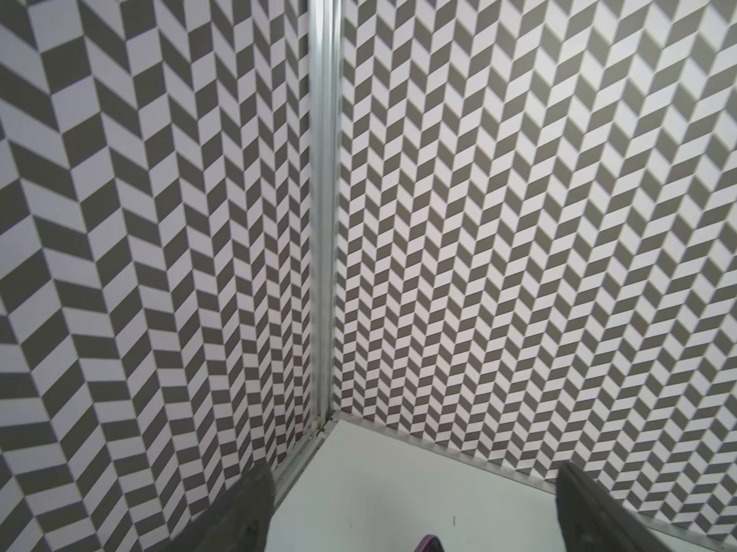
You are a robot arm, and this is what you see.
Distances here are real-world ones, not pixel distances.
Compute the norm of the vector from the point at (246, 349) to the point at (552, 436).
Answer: 48 centimeters
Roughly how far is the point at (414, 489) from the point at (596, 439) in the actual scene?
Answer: 30 centimeters
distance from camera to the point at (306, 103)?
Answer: 43 centimeters
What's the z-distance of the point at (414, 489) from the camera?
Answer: 46 centimeters
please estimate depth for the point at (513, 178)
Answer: 39 centimeters
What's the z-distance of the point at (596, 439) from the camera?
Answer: 43 centimeters
